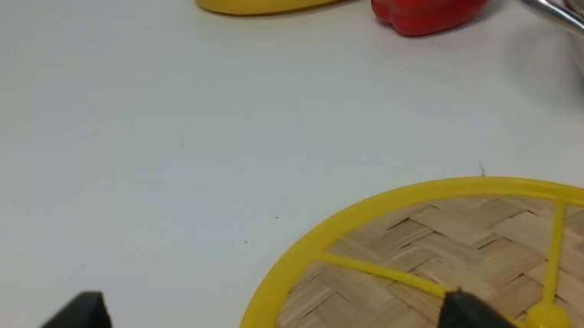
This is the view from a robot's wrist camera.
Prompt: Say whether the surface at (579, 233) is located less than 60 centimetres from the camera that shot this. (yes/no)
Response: Yes

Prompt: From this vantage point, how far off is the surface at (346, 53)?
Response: 43.1 centimetres

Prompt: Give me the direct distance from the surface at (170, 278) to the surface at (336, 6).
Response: 26.2 centimetres

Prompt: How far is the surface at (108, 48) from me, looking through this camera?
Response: 45.2 centimetres

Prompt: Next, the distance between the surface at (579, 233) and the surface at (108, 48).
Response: 31.0 centimetres

